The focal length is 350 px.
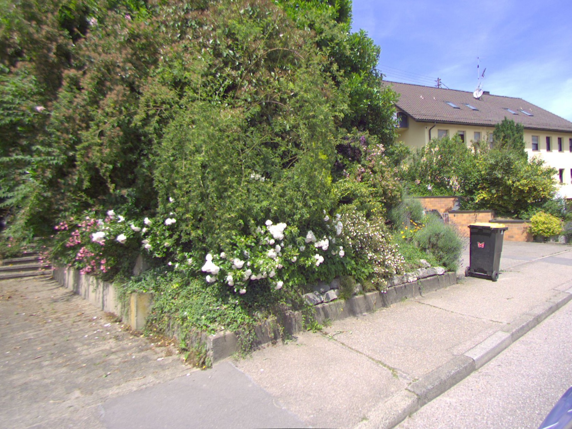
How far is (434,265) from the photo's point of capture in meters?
6.08

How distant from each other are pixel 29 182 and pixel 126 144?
7.51ft

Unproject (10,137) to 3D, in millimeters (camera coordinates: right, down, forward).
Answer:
(-4703, -1266, 6214)

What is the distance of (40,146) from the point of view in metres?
4.84

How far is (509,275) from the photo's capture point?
7.13 meters

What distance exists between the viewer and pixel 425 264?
19.3 ft

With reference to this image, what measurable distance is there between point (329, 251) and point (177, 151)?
2.13m

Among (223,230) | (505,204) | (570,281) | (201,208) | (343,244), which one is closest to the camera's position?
(223,230)

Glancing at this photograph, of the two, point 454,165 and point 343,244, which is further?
point 454,165

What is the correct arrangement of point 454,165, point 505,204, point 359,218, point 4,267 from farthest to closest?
point 454,165, point 505,204, point 4,267, point 359,218

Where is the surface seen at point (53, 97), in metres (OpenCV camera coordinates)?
(-2.58, -1.25, 4.01)

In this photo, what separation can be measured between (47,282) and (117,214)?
4.53 meters

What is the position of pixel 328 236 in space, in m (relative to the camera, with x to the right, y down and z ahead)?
(0.53, 0.26, 4.40)

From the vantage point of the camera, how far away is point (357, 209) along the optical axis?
5.93 m

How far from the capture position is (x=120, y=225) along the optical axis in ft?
14.0

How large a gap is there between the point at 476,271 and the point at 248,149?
5292 mm

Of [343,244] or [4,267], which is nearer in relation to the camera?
[343,244]

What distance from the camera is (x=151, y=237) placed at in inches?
166

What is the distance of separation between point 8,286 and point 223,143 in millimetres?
6499

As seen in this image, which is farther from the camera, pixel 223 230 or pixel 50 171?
pixel 50 171

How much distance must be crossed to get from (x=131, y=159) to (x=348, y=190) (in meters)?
3.28

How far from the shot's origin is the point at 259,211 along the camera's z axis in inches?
156

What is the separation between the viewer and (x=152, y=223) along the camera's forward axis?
4181 millimetres
